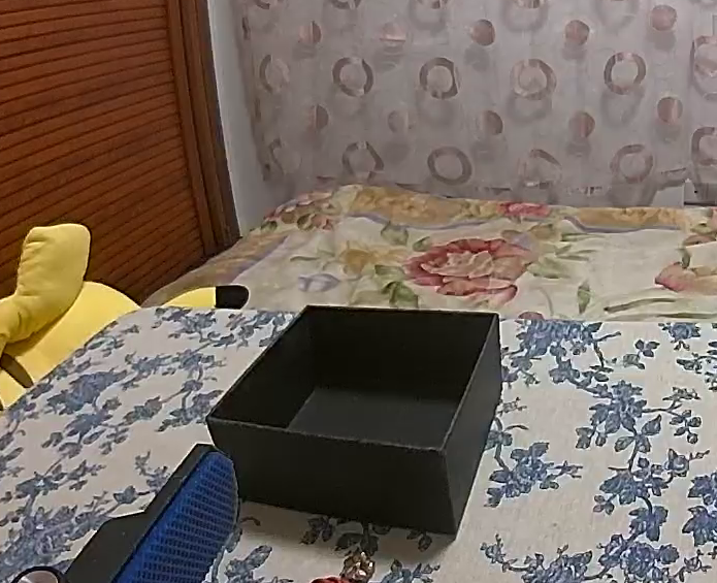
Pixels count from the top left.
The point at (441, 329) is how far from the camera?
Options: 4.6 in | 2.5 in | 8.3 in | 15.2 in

15.2 in

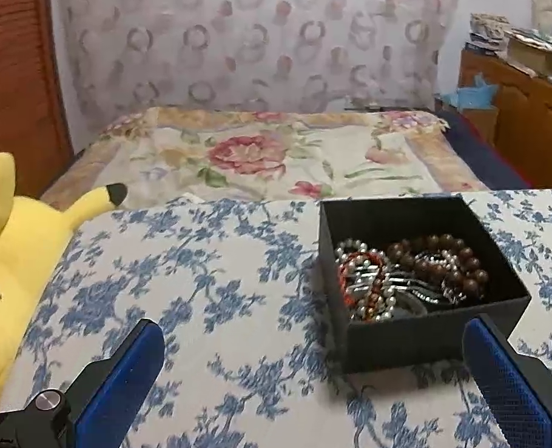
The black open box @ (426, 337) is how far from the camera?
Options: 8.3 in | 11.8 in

8.3 in

